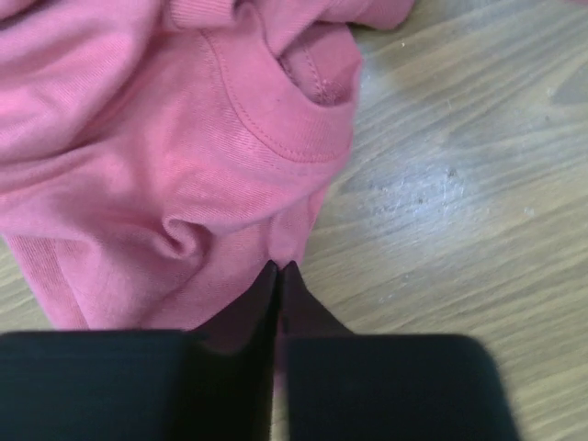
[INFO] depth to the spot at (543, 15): 0.134 meters
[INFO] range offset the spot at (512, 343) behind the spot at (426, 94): 0.024 meters
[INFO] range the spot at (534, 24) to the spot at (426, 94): 0.047 meters
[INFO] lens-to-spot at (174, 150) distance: 0.134 meters
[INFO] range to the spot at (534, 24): 0.135 meters
